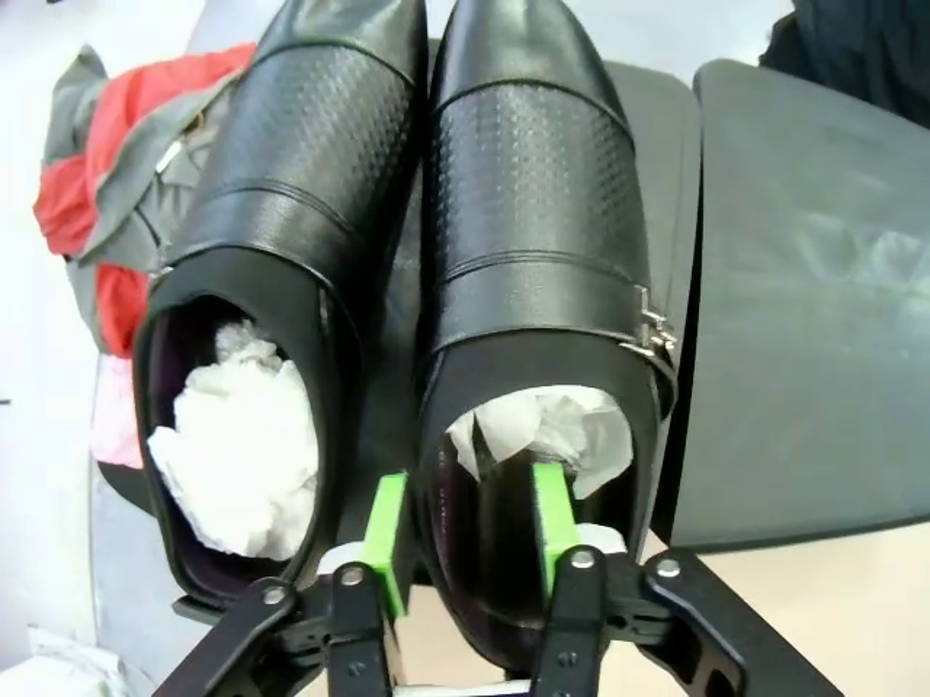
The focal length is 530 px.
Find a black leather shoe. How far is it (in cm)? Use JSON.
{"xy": [538, 254], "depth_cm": 14.5}
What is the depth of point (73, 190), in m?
0.509
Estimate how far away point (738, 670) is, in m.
0.069
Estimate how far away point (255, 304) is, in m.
0.132
